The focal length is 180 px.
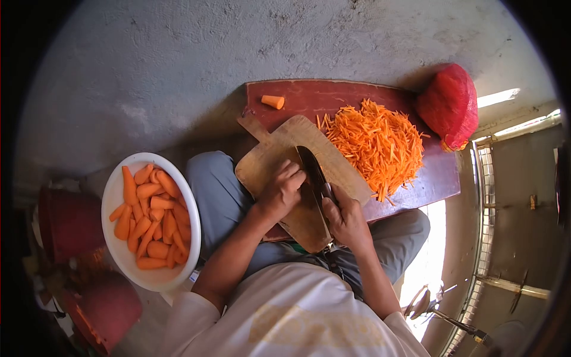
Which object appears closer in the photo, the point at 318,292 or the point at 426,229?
the point at 318,292

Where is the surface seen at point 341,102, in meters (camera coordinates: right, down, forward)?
(0.149, -0.255, 0.493)

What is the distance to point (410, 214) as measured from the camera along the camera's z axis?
0.463 metres

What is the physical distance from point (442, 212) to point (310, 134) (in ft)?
4.323

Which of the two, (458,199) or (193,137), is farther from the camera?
(458,199)

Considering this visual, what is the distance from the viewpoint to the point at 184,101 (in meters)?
0.471

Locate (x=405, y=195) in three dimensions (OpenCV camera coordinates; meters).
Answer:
(0.369, 0.026, 0.512)

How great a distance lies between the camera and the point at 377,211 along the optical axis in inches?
19.24

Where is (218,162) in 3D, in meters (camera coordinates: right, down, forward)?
(-0.169, -0.057, 0.390)

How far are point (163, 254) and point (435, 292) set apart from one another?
1769mm

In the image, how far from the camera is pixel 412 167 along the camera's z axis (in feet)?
1.596

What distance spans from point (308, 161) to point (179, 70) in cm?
41.5

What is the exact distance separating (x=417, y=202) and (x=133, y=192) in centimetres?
89.6

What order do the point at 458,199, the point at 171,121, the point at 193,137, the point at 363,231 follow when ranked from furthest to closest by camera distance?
1. the point at 458,199
2. the point at 193,137
3. the point at 171,121
4. the point at 363,231

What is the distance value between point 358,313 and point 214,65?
61.6 centimetres

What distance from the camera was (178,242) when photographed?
0.390 m

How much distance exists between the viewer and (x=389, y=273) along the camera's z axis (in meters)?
0.408

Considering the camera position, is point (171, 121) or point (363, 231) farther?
point (171, 121)

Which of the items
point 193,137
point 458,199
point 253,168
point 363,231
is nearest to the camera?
point 363,231

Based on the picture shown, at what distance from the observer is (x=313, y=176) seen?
43.8 centimetres

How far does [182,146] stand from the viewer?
0.828 m

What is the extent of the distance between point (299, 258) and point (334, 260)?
11.5cm

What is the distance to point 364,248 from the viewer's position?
0.316 metres
